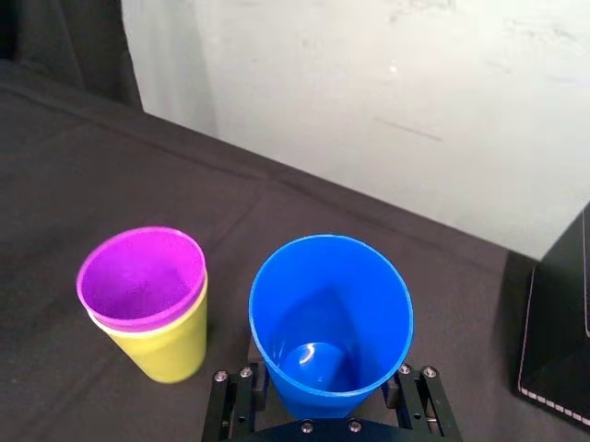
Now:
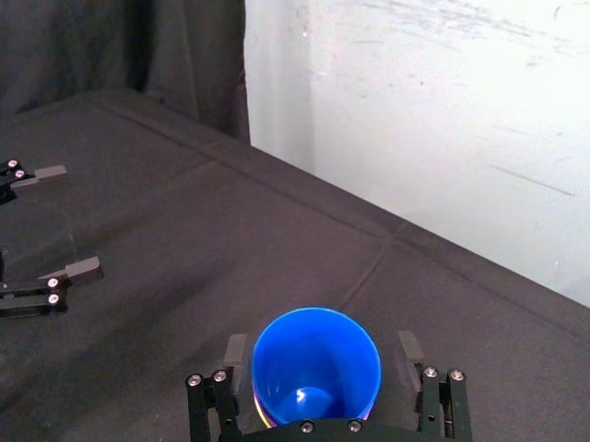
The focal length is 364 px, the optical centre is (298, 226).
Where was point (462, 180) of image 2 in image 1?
[352, 136]
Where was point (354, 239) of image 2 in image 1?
[233, 184]
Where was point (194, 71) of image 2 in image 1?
[73, 39]
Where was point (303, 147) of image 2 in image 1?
[205, 119]
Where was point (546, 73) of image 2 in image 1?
[406, 26]
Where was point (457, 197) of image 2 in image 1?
[351, 153]
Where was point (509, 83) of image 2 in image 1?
[378, 38]
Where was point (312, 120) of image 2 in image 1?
[209, 89]
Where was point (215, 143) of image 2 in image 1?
[93, 106]
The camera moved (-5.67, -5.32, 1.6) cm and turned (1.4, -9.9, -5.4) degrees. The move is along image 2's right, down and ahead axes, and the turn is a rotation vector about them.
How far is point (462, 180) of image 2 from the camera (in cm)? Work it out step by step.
Same point in image 1: (352, 136)
Lens distortion: small
With the camera's turn undone = (352, 136) rotated by (-1.4, 9.9, 5.4) degrees = (426, 150)
Disparity in x = 426 - 462 = -36 px
Pixels from centre = 426 - 298 = 128 px
Depth = (focal length * move right - pixels from centre * move ahead) / disparity = (364 * (-5.67) - 128 * 1.6) / (-36) = (-2063.88 - 204.8) / (-36) = -2268.68 / (-36) = 63.0 cm
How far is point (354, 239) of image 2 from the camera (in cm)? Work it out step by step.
Same point in image 1: (233, 184)
Lens distortion: small
With the camera's turn undone = (233, 184) rotated by (-1.4, 9.9, 5.4) degrees = (300, 191)
Disparity in x = 300 - 354 = -54 px
Pixels from centre = 300 - 298 = 2 px
Depth = (focal length * move right - pixels from centre * move ahead) / disparity = (364 * (-5.67) - 2 * 1.6) / (-54) = (-2063.88 - 3.2) / (-54) = -2067.08 / (-54) = 38.3 cm
